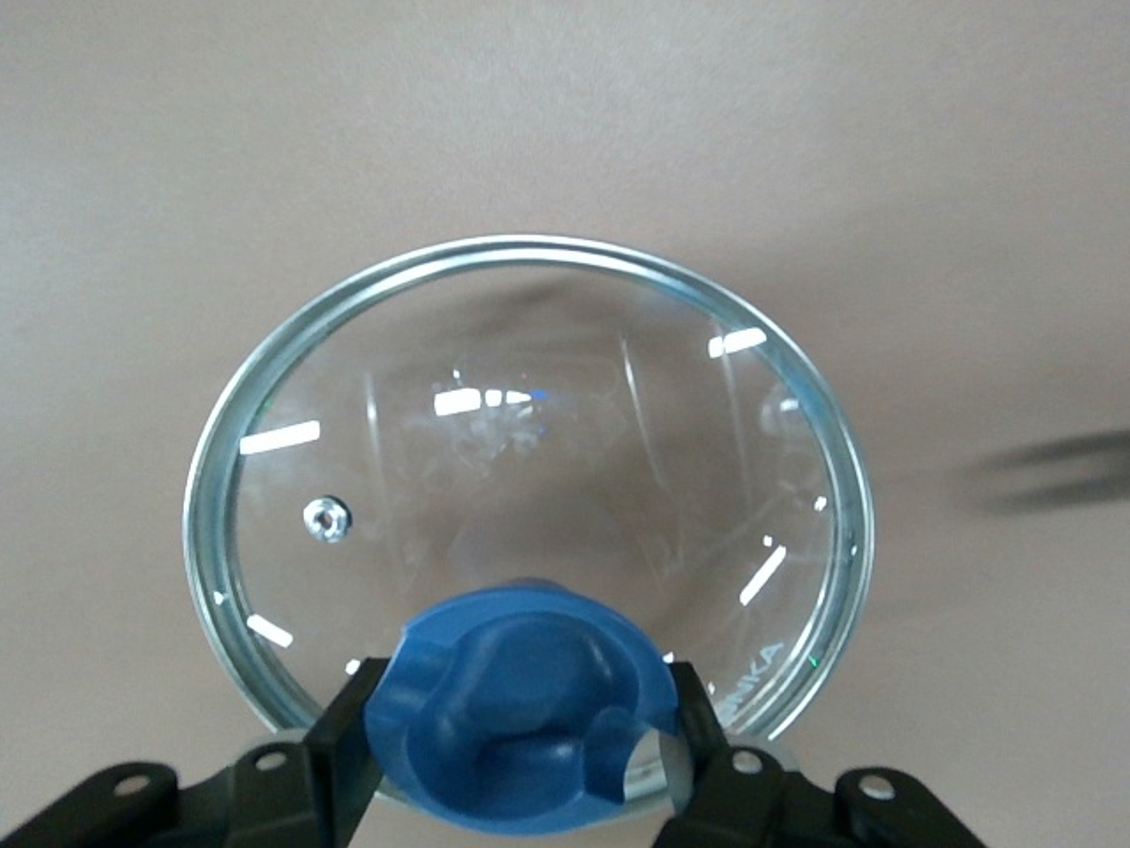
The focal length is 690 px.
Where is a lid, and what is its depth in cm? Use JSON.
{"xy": [491, 410], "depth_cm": 25.8}
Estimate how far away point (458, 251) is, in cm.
16.5
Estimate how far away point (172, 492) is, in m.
0.30
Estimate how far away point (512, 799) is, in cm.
12.8
